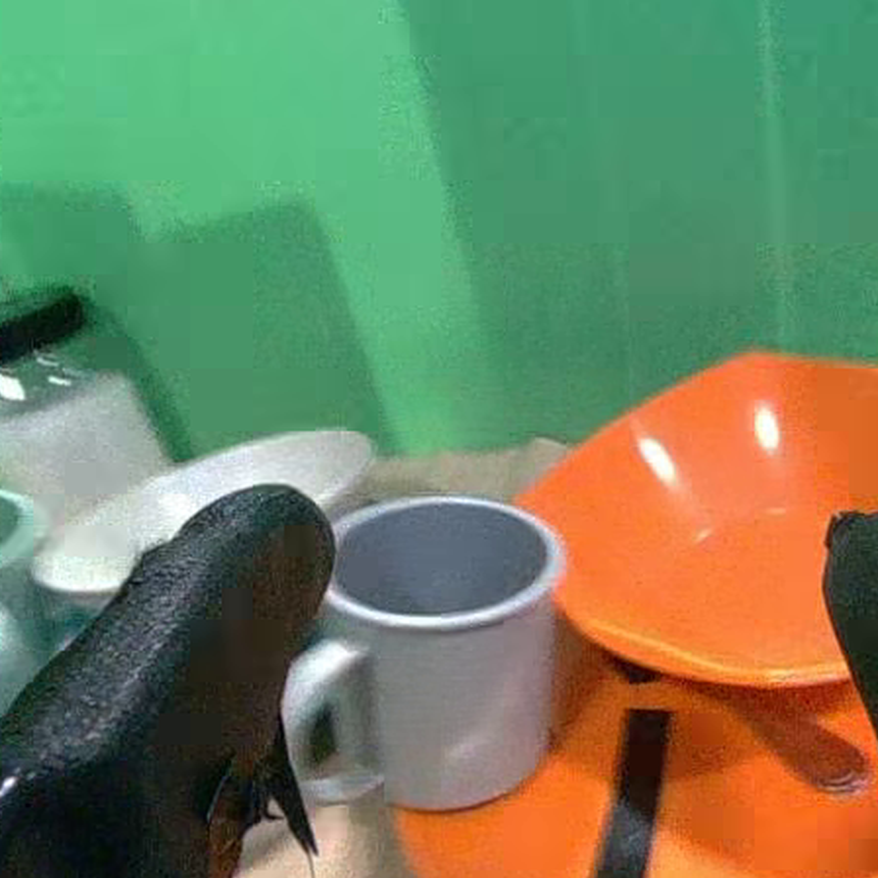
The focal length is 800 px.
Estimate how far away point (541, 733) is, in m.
0.26
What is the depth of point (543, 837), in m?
0.25
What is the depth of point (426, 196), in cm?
43.3
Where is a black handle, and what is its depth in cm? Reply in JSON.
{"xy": [626, 808], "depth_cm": 25.6}
